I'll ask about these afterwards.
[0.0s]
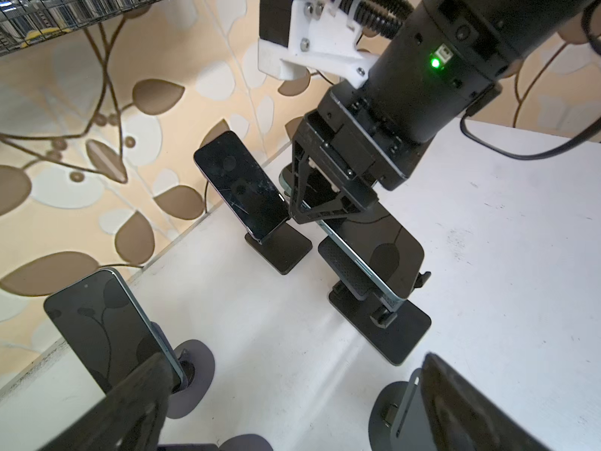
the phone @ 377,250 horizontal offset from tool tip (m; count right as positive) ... 0.071
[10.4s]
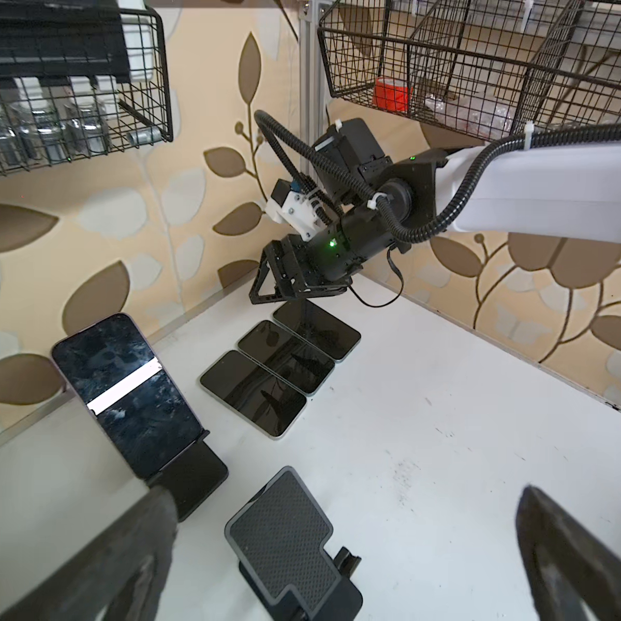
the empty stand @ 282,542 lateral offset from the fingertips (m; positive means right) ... -0.050
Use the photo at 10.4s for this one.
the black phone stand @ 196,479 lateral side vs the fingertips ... left
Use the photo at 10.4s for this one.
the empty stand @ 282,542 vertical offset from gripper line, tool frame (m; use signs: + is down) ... 0.190
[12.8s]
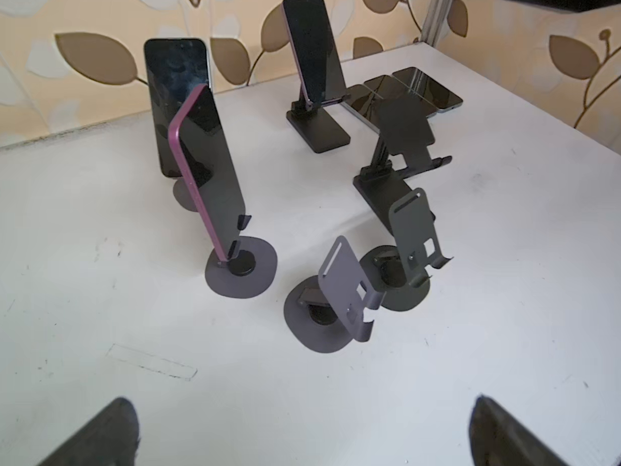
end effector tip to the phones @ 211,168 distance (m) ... 0.231
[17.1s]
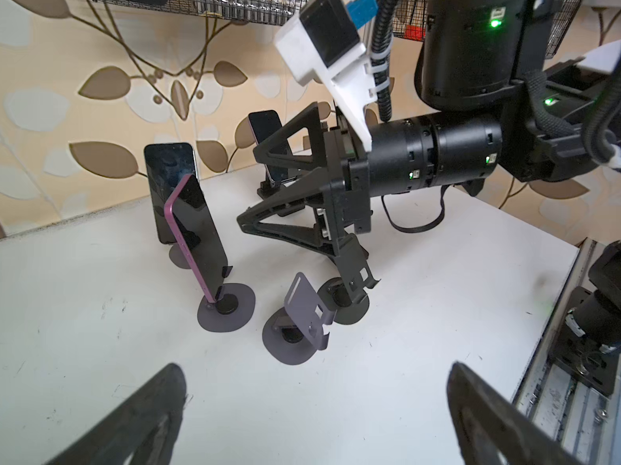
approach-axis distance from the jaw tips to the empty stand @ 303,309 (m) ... 0.190
